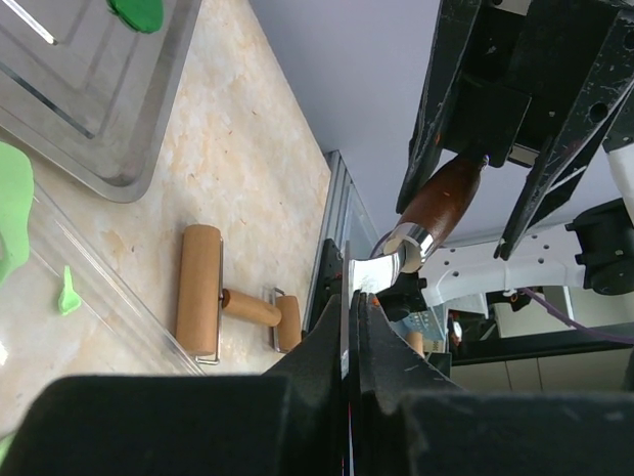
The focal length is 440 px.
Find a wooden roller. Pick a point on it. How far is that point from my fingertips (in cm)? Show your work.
Where the fingertips would meet: at (355, 303), depth ≈ 14.9 cm
Wooden roller: at (201, 241), depth ≈ 36.7 cm
Forward = object depth - fingertip depth = 36.7 - 14.9 = 21.8 cm
Right of the fingertips ≈ -12.7 cm
Down from the fingertips ≈ -2.3 cm
Straight-line distance = √(forward² + right² + down²) = √(21.8² + (-12.7)² + (-2.3)²) = 25.3 cm
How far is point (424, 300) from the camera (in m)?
0.57
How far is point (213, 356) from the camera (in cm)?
38.8
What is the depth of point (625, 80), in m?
0.20
